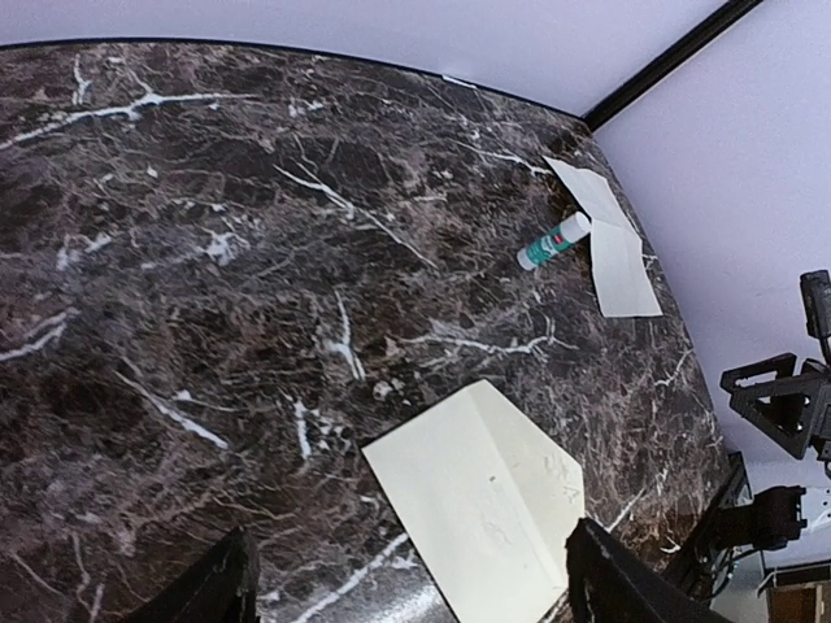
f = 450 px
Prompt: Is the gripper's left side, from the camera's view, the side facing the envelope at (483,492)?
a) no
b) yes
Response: a

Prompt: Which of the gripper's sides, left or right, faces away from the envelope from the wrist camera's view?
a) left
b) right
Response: a

